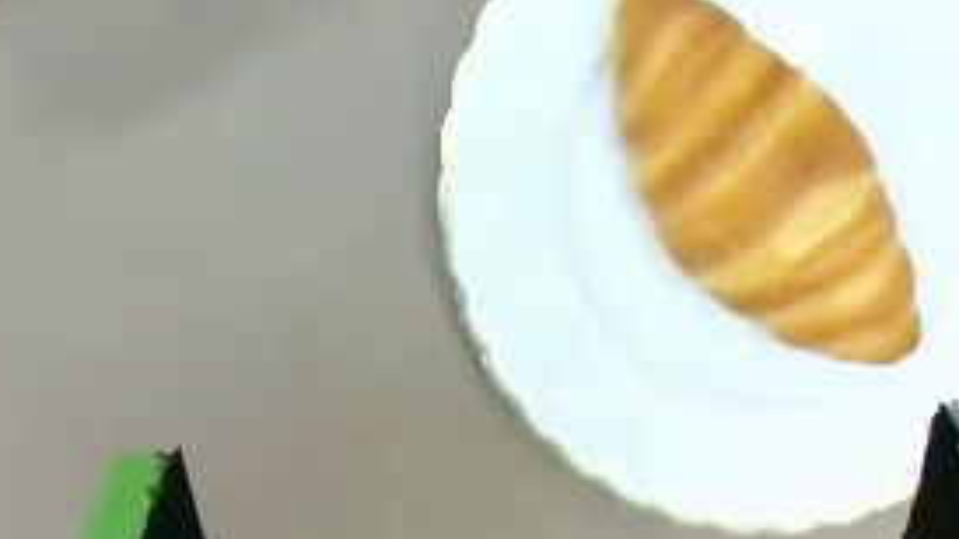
How wide is the bread at 757,180 where the fingers would close on it? Answer: 6.7 cm
Using depth, how far is the white plate at 719,425 from the bread at 757,180? Answer: 8.7 cm
How far is the white plate at 719,425 from me, looking through this camera? Answer: 39.9 cm
